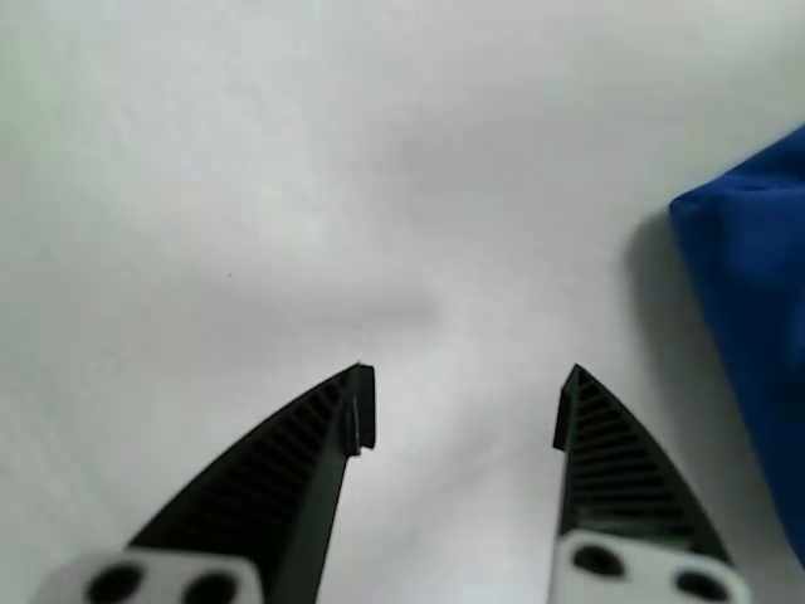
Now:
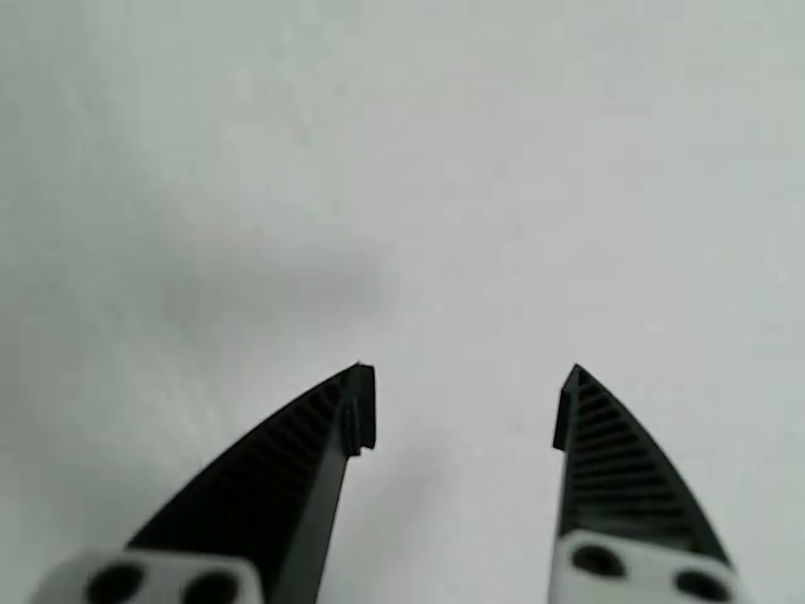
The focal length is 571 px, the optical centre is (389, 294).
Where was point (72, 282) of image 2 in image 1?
out of view
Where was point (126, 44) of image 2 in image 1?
out of view
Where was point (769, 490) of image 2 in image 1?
hidden
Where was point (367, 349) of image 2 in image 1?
[246, 403]
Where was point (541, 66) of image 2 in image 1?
[396, 76]
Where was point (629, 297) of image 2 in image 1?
[527, 328]
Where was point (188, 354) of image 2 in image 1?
[51, 422]
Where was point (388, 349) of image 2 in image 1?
[268, 401]
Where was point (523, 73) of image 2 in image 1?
[378, 86]
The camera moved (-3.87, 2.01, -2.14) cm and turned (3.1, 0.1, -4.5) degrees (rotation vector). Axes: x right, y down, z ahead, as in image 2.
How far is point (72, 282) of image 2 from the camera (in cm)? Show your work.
Match in image 1: out of view, so can't triangulate
Depth by eye: about 19.2 cm
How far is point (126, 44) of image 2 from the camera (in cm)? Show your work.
Match in image 1: out of view, so can't triangulate
Depth by eye: about 17.4 cm
